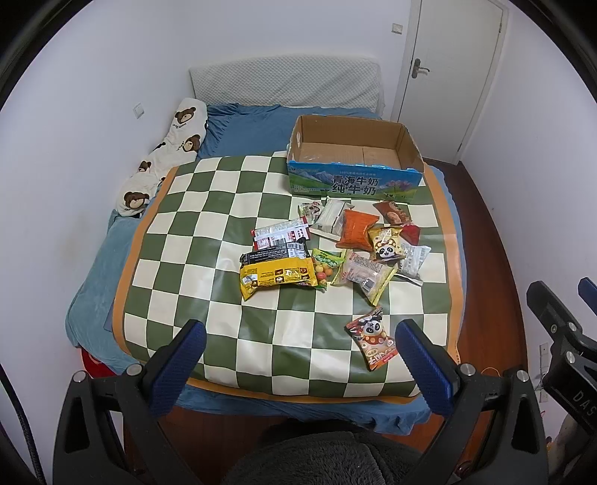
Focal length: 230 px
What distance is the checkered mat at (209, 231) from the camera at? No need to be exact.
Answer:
52 cm
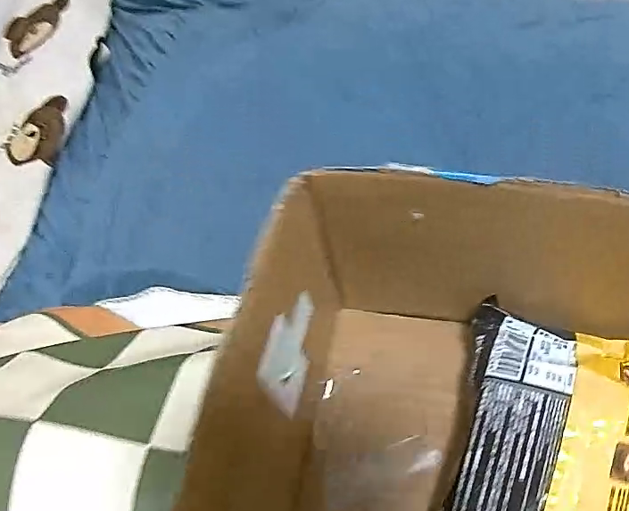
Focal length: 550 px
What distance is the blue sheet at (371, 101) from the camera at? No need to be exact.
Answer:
94 cm
